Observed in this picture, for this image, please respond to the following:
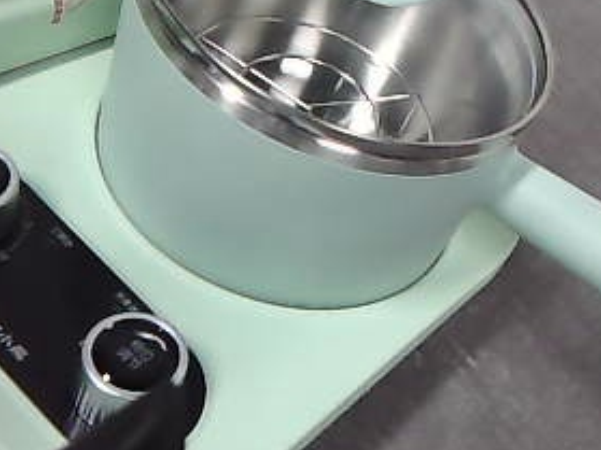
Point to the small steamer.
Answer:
(272, 171)

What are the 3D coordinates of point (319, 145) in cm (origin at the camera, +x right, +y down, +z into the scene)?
(0.6, -2.5, 30.5)

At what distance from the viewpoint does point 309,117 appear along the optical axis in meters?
0.300

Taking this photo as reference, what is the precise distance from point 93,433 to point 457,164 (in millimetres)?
229

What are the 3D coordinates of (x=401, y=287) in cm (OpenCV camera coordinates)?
(4.0, 2.5, 38.3)

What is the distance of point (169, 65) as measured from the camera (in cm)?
31.7

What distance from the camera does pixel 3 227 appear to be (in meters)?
0.337

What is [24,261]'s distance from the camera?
1.121 feet

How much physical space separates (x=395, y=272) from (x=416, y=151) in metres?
0.073

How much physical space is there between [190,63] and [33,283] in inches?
3.65

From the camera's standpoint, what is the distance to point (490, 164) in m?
0.337

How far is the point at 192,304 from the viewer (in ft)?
1.164

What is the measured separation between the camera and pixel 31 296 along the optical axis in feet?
1.095

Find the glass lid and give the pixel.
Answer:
[341,20]

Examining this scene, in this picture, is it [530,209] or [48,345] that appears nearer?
[48,345]

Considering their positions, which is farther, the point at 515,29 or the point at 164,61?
the point at 515,29

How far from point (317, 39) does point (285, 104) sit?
0.360ft

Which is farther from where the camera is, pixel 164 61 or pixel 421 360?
pixel 421 360

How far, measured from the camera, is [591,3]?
708 millimetres
